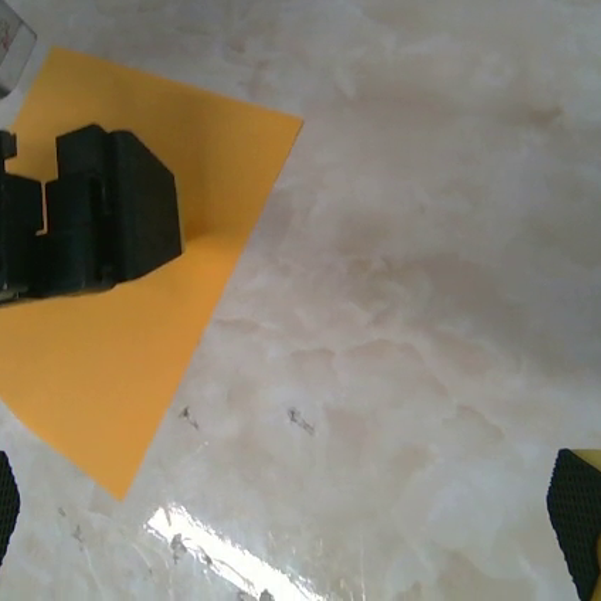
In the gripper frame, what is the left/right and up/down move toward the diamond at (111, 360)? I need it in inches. Left by 3.3in and down by 3.5in
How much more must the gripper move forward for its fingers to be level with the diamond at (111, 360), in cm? About 16.1cm
